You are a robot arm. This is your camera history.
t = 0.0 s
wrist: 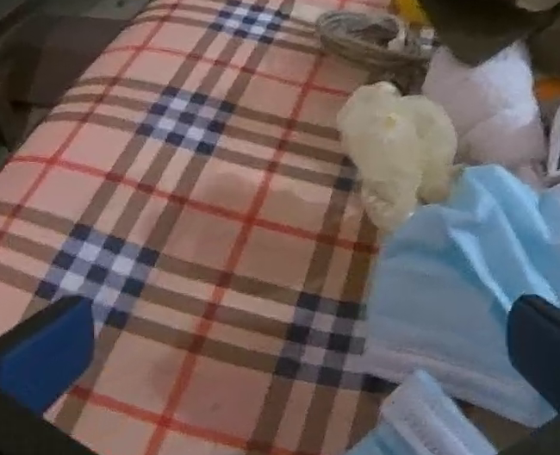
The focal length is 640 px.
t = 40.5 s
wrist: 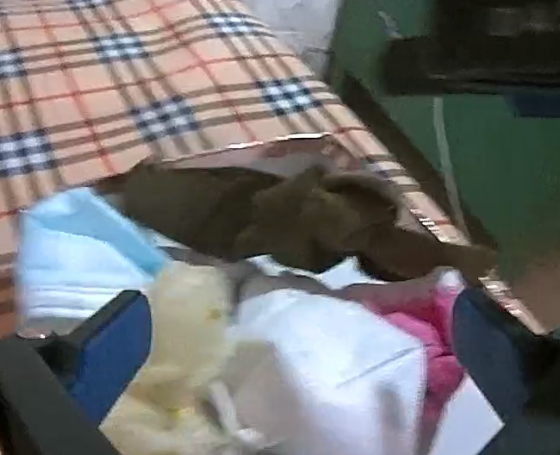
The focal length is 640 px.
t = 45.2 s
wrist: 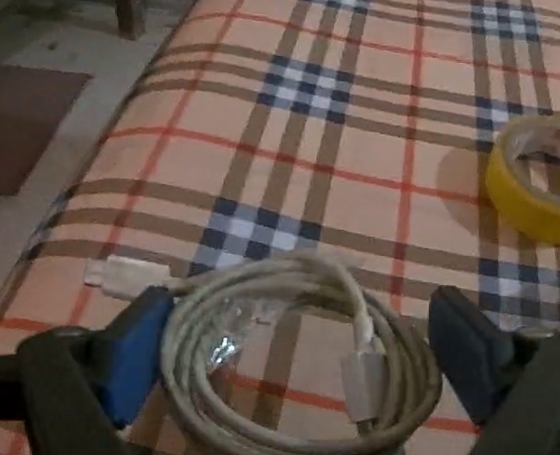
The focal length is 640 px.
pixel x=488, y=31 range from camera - 34 centimeters.
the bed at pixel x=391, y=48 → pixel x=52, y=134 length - 72 centimeters.
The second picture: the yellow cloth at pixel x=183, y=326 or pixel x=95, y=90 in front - The yellow cloth at pixel x=183, y=326.
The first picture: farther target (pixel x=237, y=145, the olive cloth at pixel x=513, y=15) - Pixel x=237, y=145.
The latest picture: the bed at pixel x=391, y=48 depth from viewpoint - 33 centimeters.
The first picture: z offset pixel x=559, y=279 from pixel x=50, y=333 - 6 centimeters.
